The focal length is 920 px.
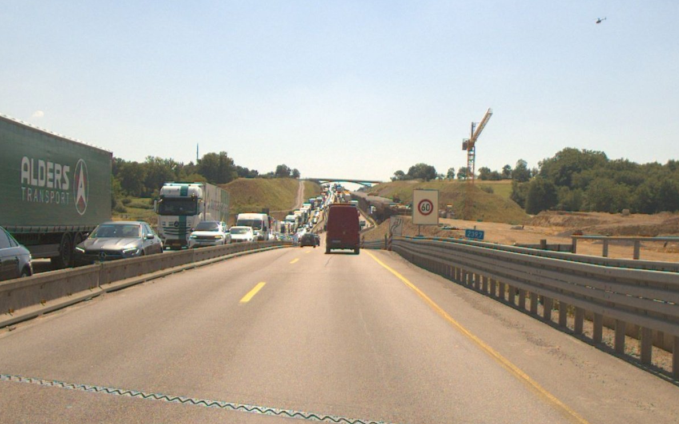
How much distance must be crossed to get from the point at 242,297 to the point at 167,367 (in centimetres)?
876

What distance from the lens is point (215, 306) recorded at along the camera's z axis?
16546 millimetres

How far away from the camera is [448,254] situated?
89.7 ft

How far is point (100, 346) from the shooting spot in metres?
11.1

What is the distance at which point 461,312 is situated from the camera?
16.4 m

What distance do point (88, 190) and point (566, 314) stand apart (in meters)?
19.1

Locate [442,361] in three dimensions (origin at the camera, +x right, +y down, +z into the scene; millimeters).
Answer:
(1175, 1630, 10525)

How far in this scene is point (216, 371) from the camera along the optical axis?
955 cm

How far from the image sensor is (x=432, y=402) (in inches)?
314

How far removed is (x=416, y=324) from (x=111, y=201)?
22106 millimetres

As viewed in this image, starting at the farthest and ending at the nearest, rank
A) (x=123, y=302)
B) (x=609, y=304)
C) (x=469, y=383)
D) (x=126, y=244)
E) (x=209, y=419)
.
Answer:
(x=126, y=244)
(x=123, y=302)
(x=609, y=304)
(x=469, y=383)
(x=209, y=419)

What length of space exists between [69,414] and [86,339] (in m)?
4.58

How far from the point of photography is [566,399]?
27.2 ft

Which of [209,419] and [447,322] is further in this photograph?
[447,322]

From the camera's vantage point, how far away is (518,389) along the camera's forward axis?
346 inches

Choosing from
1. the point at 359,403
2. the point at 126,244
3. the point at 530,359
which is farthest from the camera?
the point at 126,244

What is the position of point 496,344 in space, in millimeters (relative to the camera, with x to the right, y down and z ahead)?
(2057, 1654, 12016)

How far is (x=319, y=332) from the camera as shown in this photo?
13.0 metres

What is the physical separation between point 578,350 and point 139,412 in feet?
20.9

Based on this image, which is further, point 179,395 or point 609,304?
point 609,304

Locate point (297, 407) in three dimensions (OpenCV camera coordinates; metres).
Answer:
(-0.35, 1.57, 7.79)

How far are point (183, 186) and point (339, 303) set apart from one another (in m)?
40.9

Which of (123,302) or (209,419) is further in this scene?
(123,302)
